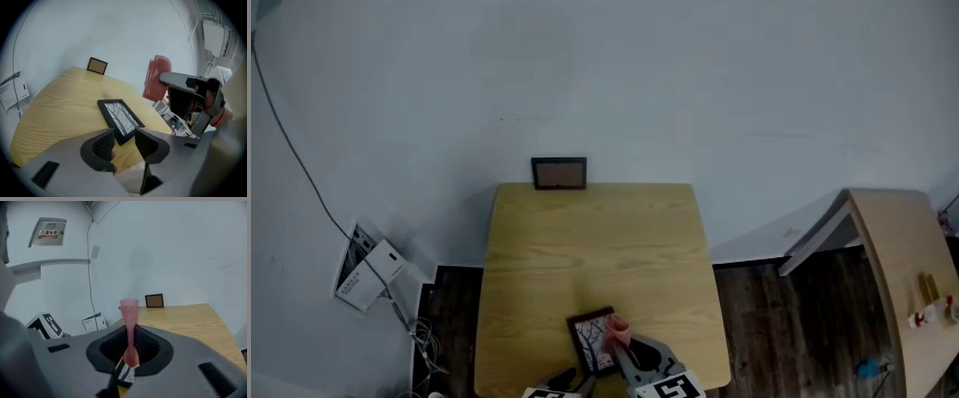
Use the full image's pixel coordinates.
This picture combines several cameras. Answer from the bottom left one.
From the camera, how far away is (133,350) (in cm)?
10.0

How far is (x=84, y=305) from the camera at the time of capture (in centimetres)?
88.4

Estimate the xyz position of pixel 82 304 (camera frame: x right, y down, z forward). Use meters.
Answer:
(-0.546, 0.078, 0.863)

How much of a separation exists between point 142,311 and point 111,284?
499 millimetres

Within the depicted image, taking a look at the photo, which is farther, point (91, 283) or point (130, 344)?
point (91, 283)

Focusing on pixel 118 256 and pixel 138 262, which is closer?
pixel 138 262

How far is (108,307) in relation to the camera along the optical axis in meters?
0.98

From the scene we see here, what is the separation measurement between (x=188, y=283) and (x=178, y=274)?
3.60 inches

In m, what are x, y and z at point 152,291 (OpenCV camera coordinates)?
(0.233, -0.065, 0.516)

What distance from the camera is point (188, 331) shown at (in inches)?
7.62

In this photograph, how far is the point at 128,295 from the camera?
27.35 inches

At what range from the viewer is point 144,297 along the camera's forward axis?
57.9 cm

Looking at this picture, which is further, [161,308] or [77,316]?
[77,316]

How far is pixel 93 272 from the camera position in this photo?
95.7cm

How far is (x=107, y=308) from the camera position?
1.02 meters

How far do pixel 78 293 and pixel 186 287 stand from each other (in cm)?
112.4

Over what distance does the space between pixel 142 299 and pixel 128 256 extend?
1.412ft

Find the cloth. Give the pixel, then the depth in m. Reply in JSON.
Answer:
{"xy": [130, 322], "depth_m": 0.101}
